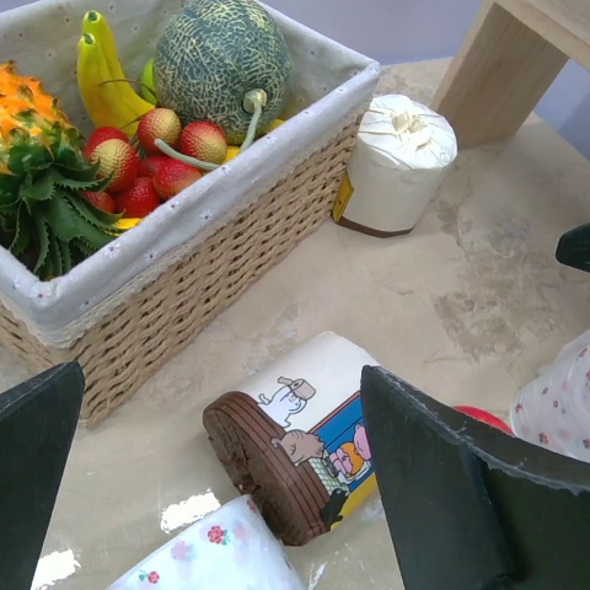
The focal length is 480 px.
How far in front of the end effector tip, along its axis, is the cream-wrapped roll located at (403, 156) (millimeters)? 321
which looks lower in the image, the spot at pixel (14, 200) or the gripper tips the gripper tips
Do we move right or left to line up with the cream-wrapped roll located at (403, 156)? right
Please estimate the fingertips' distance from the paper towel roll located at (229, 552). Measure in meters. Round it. 0.16
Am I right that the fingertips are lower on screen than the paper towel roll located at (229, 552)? no
